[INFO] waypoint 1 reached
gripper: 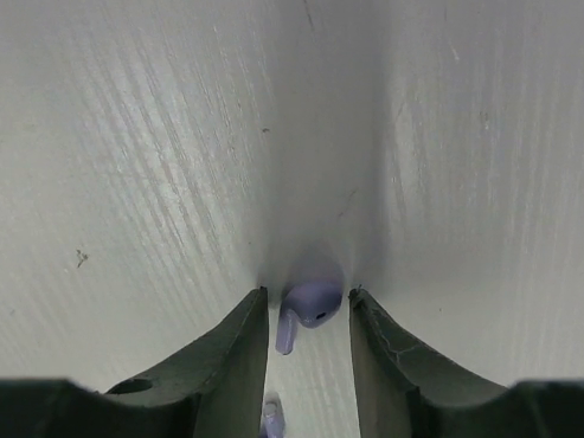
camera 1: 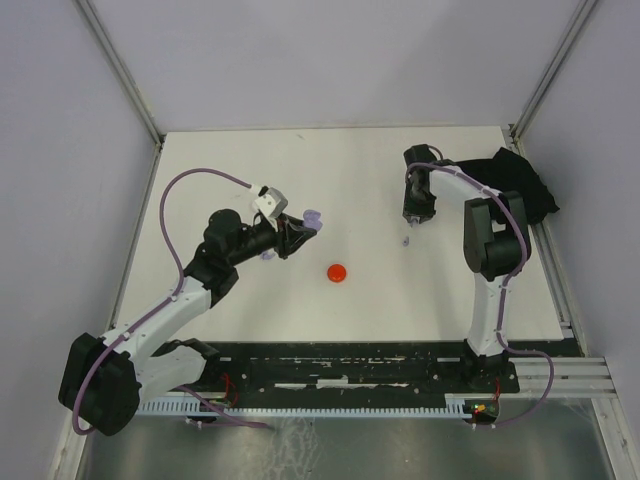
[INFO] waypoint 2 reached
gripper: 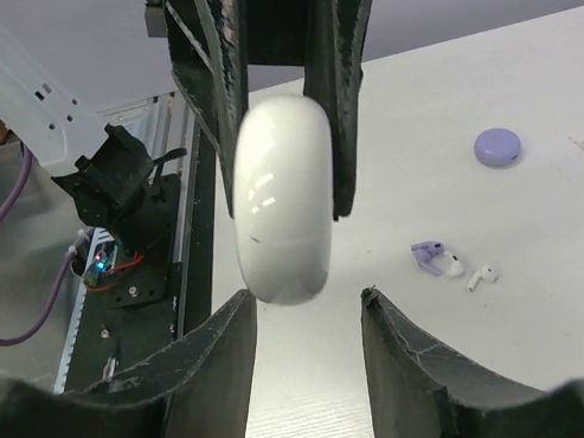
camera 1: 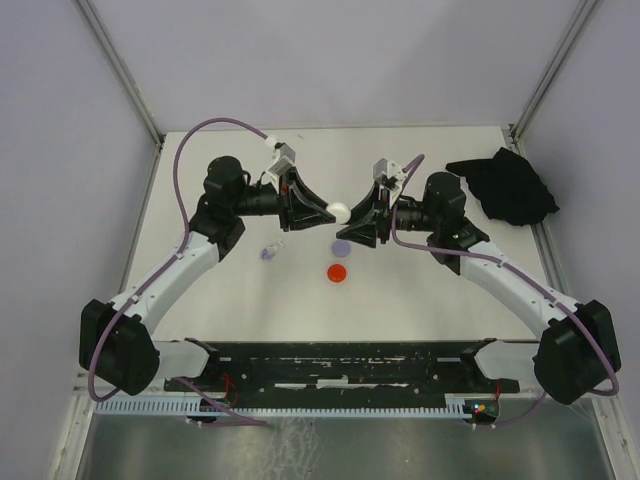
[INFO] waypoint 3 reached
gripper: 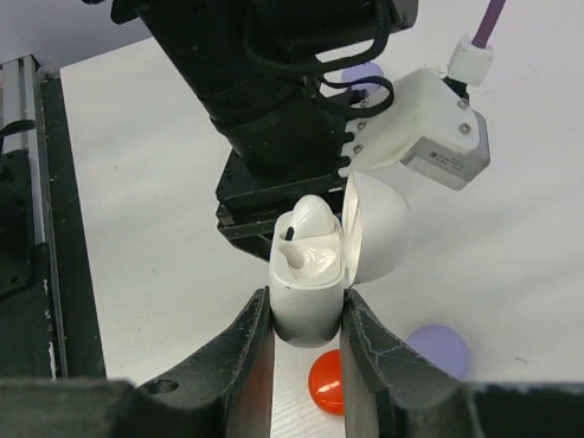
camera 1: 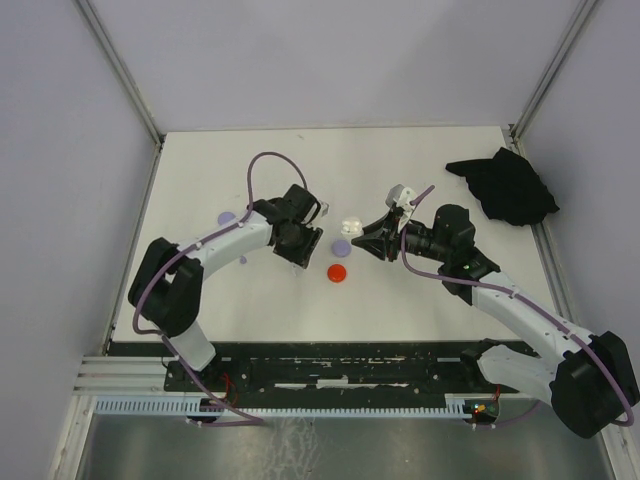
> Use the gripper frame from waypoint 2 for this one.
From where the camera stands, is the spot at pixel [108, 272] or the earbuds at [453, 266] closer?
The nearer one is the earbuds at [453, 266].
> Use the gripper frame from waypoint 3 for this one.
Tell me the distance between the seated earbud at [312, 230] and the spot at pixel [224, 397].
Somewhere around 7.3 centimetres.
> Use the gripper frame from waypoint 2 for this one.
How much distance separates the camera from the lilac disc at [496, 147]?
I'd estimate 50.5 centimetres.
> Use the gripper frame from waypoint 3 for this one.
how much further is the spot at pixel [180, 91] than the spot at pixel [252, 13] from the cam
38.1 centimetres behind.
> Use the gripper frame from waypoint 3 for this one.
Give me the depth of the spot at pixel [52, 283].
About 44.5 centimetres.
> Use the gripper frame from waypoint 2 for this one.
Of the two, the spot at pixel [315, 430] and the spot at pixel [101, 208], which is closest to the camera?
The spot at pixel [315, 430], it seems.
